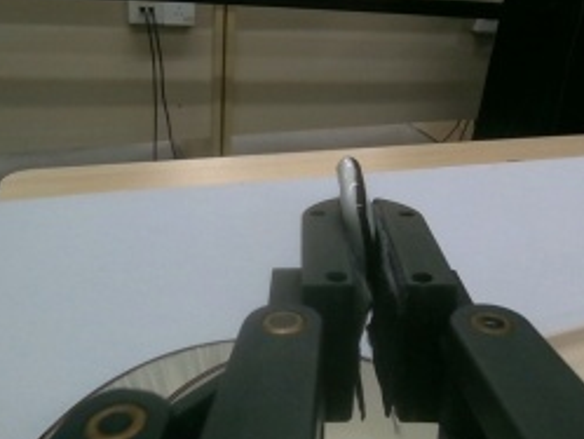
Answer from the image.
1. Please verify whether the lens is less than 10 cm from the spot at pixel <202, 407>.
yes
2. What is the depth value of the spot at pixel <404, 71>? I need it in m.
Around 1.672 m.
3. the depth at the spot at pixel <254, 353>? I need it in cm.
About 6.6 cm from the camera.
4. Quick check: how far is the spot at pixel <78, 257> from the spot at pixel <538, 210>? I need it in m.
~0.375 m
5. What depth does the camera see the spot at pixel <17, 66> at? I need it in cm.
122.8 cm or so.
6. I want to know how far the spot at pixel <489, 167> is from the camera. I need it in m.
I'd estimate 0.514 m.
